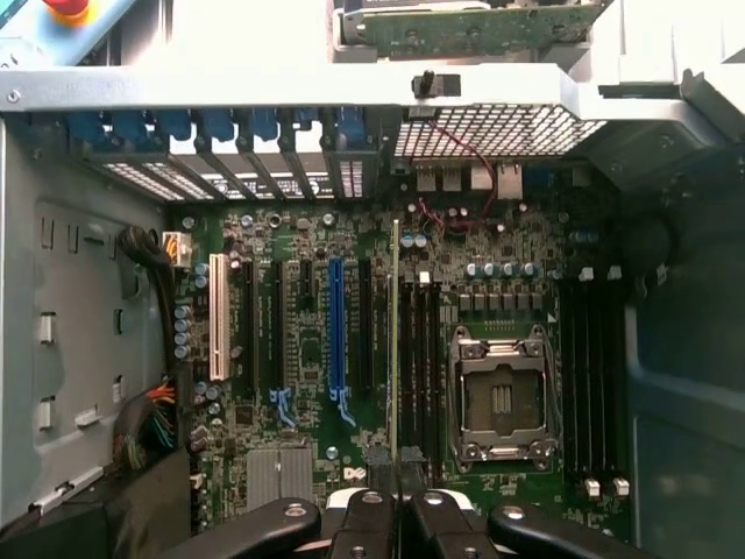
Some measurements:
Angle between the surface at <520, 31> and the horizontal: 81°
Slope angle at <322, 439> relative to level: 4°
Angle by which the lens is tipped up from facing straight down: 8°
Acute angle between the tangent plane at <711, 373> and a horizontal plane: 87°
